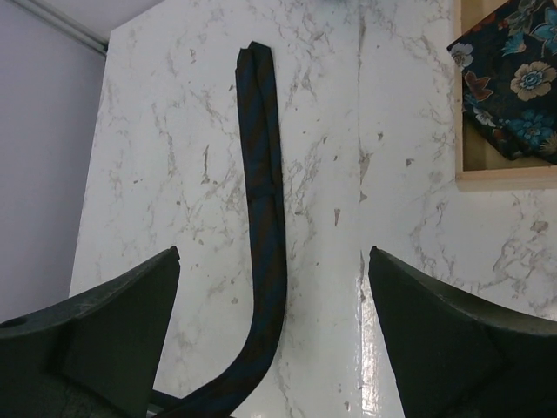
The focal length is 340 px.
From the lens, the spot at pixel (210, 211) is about 0.499 metres away.
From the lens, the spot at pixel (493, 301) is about 0.297 metres away.
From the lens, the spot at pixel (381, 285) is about 0.129 metres away.
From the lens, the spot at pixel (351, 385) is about 0.349 metres away.
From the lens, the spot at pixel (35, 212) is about 0.690 metres away.
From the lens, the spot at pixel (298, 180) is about 0.427 metres away.
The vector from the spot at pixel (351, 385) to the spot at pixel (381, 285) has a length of 0.269 metres.
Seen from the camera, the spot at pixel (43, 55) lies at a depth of 0.715 metres.
